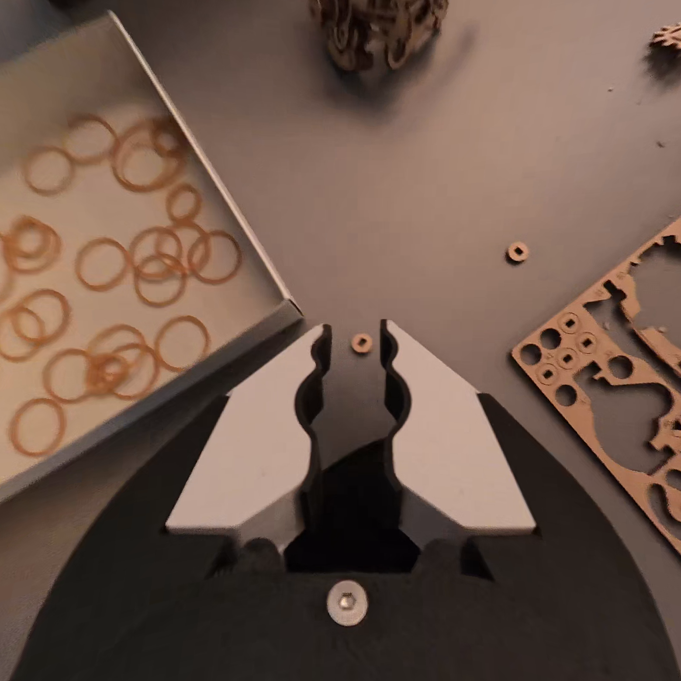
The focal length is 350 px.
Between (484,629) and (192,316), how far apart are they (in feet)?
0.582

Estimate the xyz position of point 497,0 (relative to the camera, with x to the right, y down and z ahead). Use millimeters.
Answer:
(89, -189, 204)

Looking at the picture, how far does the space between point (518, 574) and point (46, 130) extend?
0.283 meters

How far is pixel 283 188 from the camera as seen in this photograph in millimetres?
196

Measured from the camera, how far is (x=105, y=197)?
20.2 centimetres

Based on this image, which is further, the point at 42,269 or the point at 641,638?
the point at 42,269

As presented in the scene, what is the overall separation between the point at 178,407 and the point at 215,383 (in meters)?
0.022

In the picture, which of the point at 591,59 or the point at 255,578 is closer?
the point at 255,578

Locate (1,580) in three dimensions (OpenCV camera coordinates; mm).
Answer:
(-161, 115, 170)

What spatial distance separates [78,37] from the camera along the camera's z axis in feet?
0.602

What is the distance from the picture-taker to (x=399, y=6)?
0.167m

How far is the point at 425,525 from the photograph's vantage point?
0.215 feet

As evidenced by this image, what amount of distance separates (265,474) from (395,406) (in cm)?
4.8

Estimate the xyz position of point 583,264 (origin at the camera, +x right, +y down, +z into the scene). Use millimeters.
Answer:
(123, -37, 173)

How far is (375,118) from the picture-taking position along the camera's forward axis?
0.651 feet

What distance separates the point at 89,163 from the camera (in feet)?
0.677

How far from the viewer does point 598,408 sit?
16.0 centimetres

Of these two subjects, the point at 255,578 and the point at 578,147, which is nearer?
the point at 255,578

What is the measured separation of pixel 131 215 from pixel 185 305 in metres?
0.060

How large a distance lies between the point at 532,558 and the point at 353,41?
0.753ft

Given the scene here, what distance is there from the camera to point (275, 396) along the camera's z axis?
0.095 m
